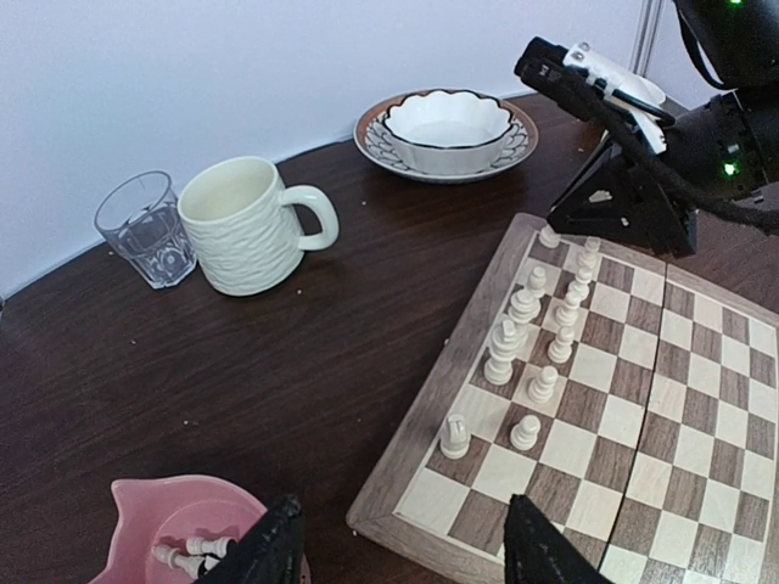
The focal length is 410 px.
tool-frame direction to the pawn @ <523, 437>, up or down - Down
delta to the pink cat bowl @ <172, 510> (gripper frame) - Left by 15.4 cm, down by 12.9 cm, forward by 8.0 cm
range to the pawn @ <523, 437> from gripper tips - 14.7 cm
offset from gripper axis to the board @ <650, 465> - Right by 15.3 cm, down by 9.1 cm
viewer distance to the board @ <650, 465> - 20.9 cm
